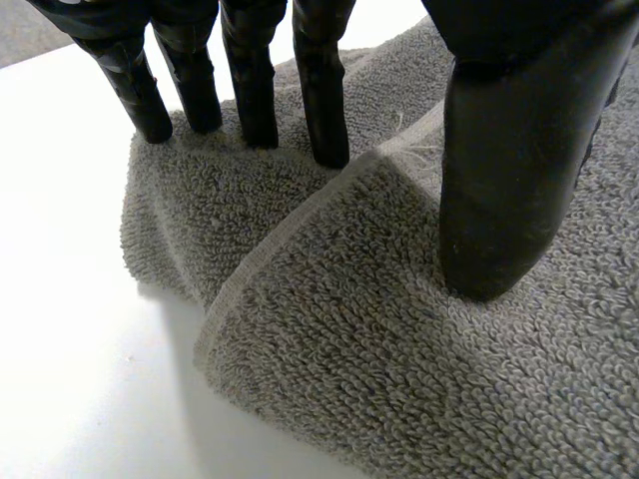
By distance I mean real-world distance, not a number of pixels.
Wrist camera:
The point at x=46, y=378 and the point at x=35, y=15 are 603 mm apart.
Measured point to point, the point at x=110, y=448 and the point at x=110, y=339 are 67 mm apart.
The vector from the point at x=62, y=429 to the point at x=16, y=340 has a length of 75 mm.
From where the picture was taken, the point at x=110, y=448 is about 217 mm away.
